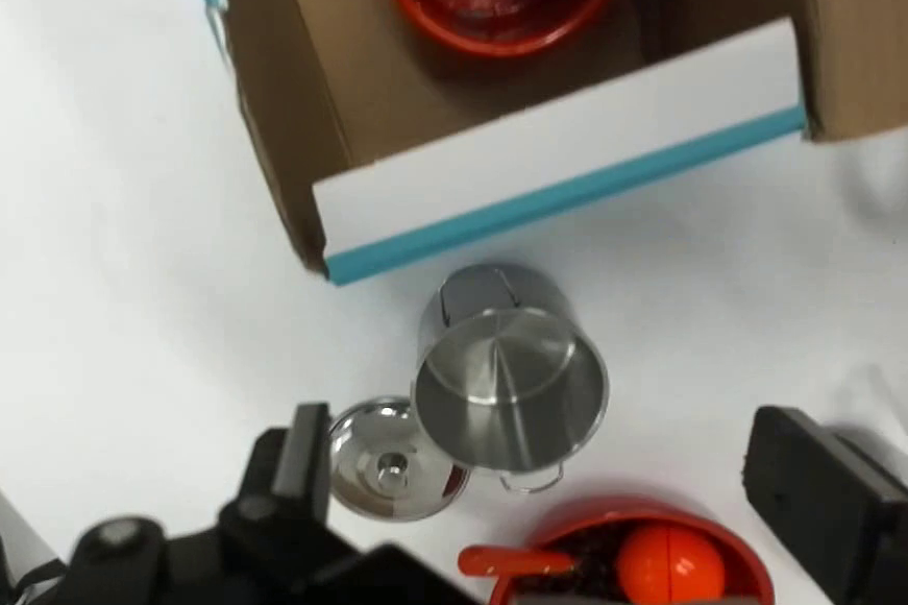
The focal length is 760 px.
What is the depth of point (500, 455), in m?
0.394
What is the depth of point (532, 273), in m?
0.408
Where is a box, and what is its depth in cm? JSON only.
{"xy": [559, 147], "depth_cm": 22.0}
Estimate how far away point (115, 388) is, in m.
0.461
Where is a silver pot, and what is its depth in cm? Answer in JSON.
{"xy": [510, 376], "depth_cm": 43.3}
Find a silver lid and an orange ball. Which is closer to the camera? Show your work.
Silver lid: at (392, 476), depth: about 46.8 cm
Orange ball: at (671, 564), depth: about 42.4 cm
Comparison: 42.4 < 46.8
Closer to the camera: orange ball
